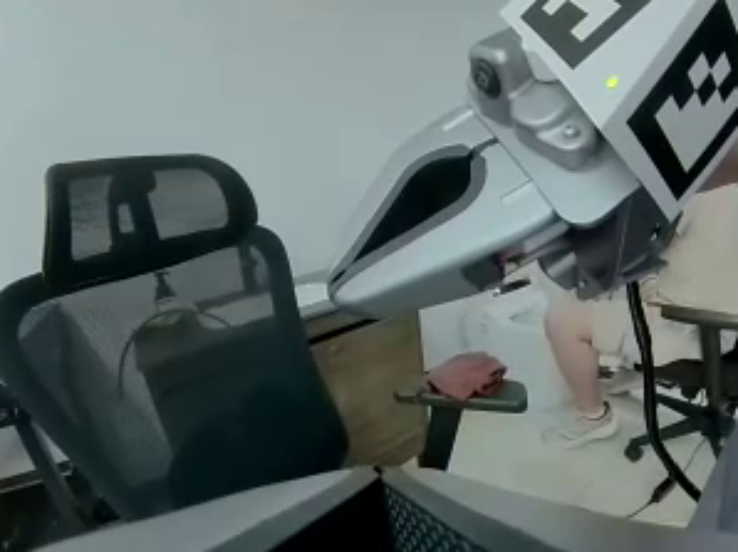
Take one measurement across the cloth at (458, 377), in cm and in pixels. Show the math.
True span ~ 14.1 cm
Endpoints: (430, 385), (504, 366)
Span in pixels = sqrt((504 - 430)**2 + (385 - 366)**2) = 76 px
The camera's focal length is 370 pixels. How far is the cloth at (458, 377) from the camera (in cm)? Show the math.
Distance from the camera = focal length * true span / span in pixels = 370 * 14.1 / 76 = 68.6 cm
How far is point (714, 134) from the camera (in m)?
0.09
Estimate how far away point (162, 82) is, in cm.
104.9
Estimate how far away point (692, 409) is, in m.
1.15
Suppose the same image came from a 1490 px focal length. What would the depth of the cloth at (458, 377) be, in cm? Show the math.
Distance from the camera = focal length * true span / span in pixels = 1490 * 14.1 / 76 = 276.4 cm
